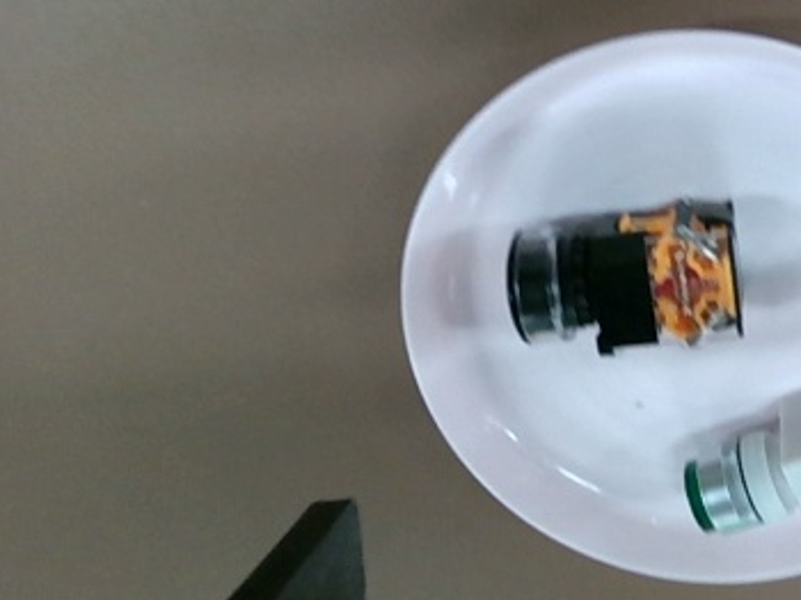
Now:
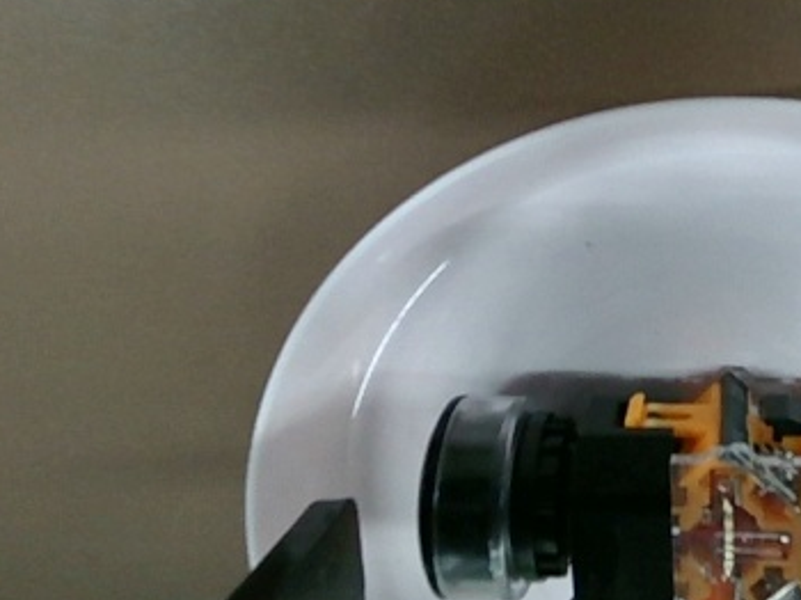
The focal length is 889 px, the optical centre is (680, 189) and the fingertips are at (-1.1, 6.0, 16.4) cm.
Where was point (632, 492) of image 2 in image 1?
[624, 262]
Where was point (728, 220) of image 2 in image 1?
[671, 108]
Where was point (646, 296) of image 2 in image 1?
[627, 159]
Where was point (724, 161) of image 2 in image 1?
[668, 73]
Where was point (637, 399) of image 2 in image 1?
[625, 217]
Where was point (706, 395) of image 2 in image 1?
[667, 212]
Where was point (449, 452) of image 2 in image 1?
[520, 258]
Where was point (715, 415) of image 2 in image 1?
[672, 220]
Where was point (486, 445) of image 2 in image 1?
[541, 253]
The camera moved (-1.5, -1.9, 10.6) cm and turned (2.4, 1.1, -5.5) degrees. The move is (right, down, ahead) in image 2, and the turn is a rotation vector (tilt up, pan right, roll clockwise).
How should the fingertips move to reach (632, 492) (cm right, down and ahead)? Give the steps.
In image 1: (624, 262)
Lens distortion: small
Corrected for the turn = (624, 262) rotated by (-2.4, -1.1, 5.5) degrees = (598, 293)
Disparity in y = 293 - 492 = -199 px
Pixels from centre = 293 - 189 = 104 px
Depth = (focal length * move down - pixels from centre * move ahead) / disparity = (889 * (-1.9) - 104 * 10.6) / (-199) = (-1689.1 - 1102.4) / (-199) = -2791.5 / (-199) = 14.0 cm
Right of the camera = (x - centre x) * depth / focal length = (632 - 680) * 14.0 / 889 = -0.8 cm
Down from the camera = (y - centre y) * depth / focal length = (492 - 189) * 14.0 / 889 = 4.8 cm
Offset = (right, down, depth) - fingertips = (-0.8, 4.8, 14.0) - (-1.1, 6.0, 16.4) = (0.3, -1.2, -2.4) cm
Is that point where the fingertips would close? maybe
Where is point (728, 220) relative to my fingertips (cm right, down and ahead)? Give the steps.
In image 1: (671, 108)
Lens distortion: small
Corrected for the turn = (671, 108) rotated by (-2.4, -1.1, 5.5) degrees = (660, 144)
Disparity in y = 144 - 220 = -76 px
Pixels from centre = 144 - 189 = -45 px
Depth = (focal length * move down - pixels from centre * move ahead) / disparity = (889 * (-1.9) - (-45) * 10.6) / (-76) = (-1689.1 - (-477)) / (-76) = -1212.1 / (-76) = 15.9 cm
Right of the camera = (x - centre x) * depth / focal length = (728 - 680) * 15.9 / 889 = 0.9 cm
Down from the camera = (y - centre y) * depth / focal length = (220 - 189) * 15.9 / 889 = 0.6 cm
Offset = (right, down, depth) - fingertips = (0.9, 0.6, 15.9) - (-1.1, 6.0, 16.4) = (2.0, -5.4, -0.5) cm
Is that point where the fingertips would close? no
